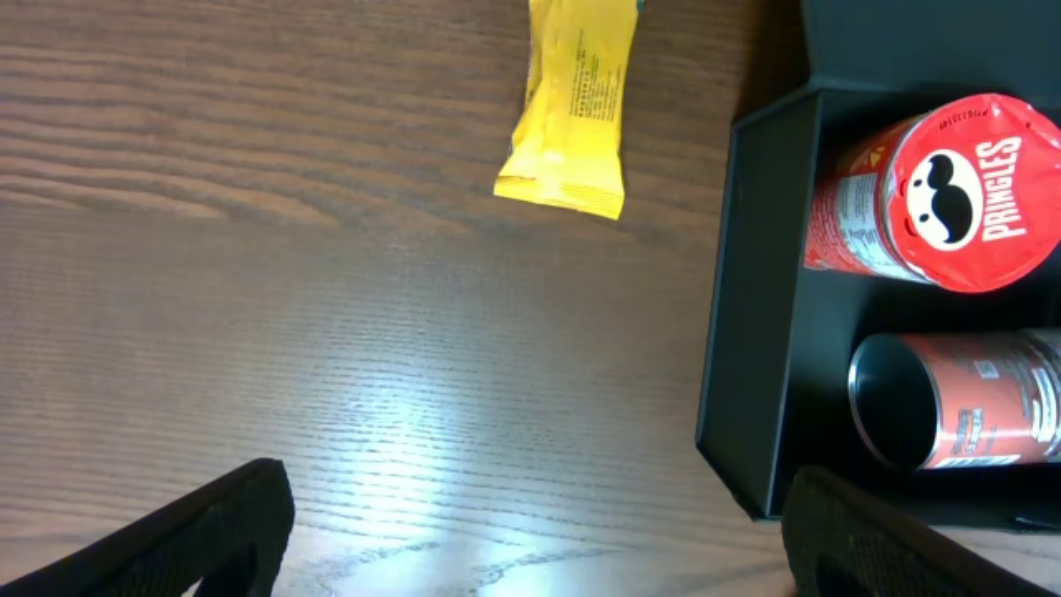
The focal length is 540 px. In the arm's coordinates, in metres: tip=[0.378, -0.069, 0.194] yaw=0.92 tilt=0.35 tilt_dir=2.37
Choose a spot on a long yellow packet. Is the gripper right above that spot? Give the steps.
Long yellow packet: pixel (561, 171)
Spot straight below the gripper: (516, 320)
Gap right in the image: about 0.021 m
Gap up in the image: about 0.078 m
Image right, in the arm's axes = (cos(yaw), sin(yaw)) = (cos(0.92), sin(0.92)) = (0.606, 0.796)
Image up, in the arm's axes = (-sin(yaw), cos(yaw)) = (-0.796, 0.606)
Move = gap right * image right + gap up * image up = 0.021 * (0.606, 0.796) + 0.078 * (-0.796, 0.606) = (-0.049, 0.064) m
Target = tip + move = (0.378, -0.069) + (-0.049, 0.064) = (0.329, -0.005) m
Length of the move = sqrt((-0.049)^2 + 0.064^2) = 0.081 m
Lined up (within 0.02 m)? 0.081 >= 0.02, so no
